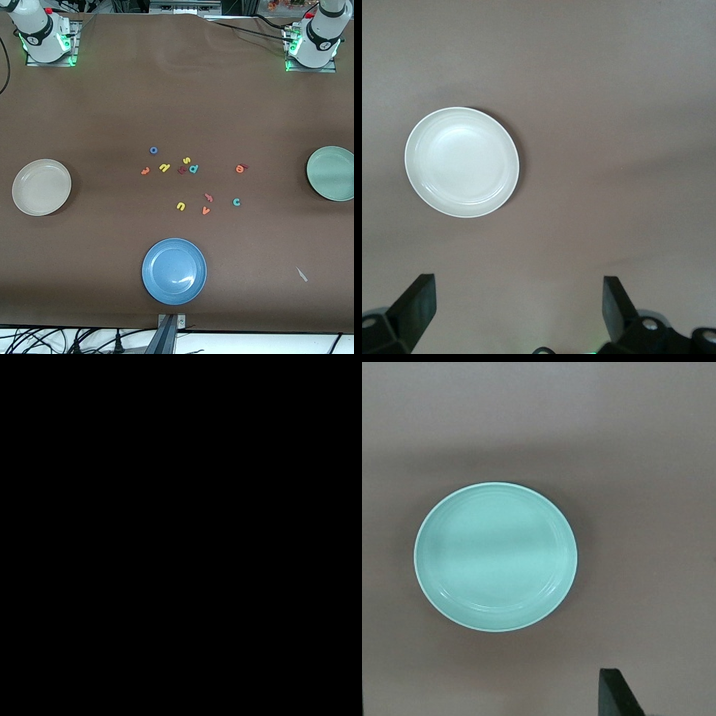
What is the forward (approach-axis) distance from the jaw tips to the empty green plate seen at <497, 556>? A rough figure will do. Around 13 inches.
